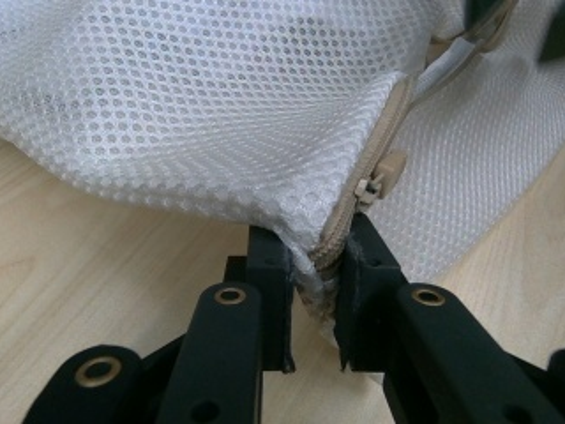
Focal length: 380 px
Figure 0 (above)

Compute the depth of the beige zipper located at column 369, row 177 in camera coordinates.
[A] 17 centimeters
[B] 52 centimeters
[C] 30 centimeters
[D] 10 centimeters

D

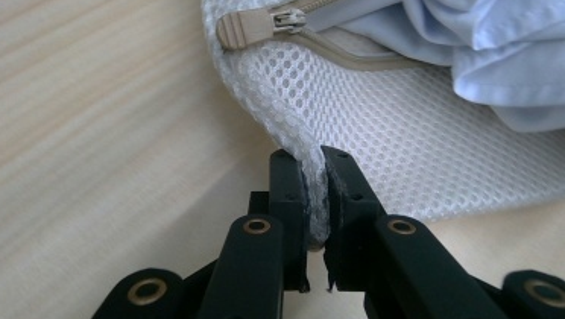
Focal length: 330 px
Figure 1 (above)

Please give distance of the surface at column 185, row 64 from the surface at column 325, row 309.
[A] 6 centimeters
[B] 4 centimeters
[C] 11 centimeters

C

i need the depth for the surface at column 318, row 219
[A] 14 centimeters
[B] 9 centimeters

B

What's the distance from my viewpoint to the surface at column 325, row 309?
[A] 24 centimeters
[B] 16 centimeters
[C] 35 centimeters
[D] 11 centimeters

D

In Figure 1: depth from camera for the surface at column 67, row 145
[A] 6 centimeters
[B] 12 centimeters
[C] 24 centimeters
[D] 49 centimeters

B

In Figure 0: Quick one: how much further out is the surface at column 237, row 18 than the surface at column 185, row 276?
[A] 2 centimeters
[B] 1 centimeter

A

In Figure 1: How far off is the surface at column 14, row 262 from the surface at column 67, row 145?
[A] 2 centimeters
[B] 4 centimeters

B

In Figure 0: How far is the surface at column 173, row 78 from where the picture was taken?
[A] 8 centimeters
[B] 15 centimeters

B

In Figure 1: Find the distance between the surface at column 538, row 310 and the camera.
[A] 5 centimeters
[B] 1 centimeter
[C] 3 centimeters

A

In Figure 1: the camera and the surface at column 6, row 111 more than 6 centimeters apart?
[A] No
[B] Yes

B

